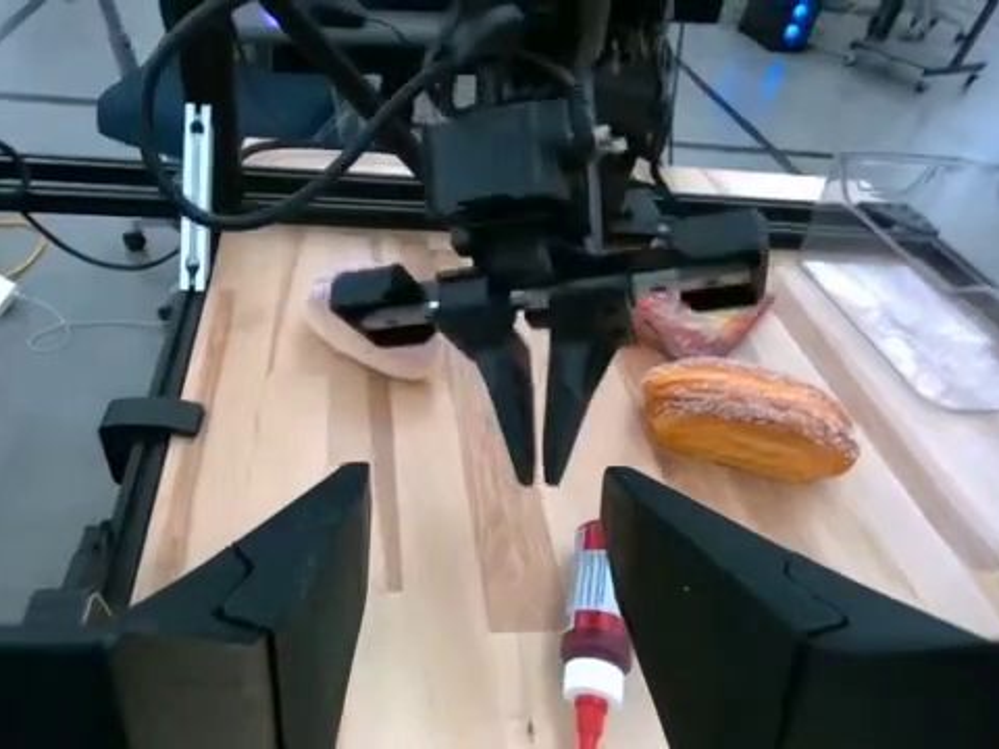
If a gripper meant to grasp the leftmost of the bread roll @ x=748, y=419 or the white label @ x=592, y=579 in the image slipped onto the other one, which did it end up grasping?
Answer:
the bread roll
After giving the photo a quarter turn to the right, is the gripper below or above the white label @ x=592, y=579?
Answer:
above
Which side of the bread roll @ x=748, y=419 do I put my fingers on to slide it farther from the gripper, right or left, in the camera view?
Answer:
left
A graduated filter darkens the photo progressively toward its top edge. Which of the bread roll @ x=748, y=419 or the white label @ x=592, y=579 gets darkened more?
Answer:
the bread roll
